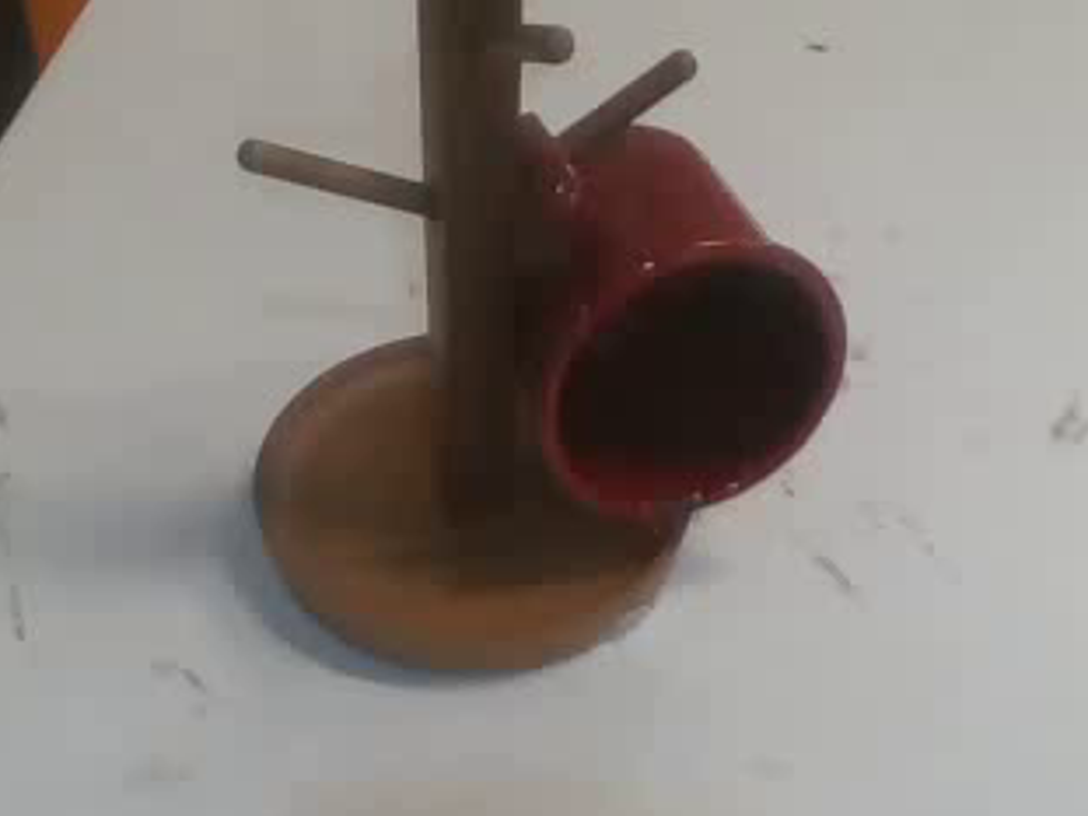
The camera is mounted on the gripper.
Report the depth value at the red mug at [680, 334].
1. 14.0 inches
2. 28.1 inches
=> 2.
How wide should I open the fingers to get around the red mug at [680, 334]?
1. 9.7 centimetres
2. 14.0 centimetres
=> 1.
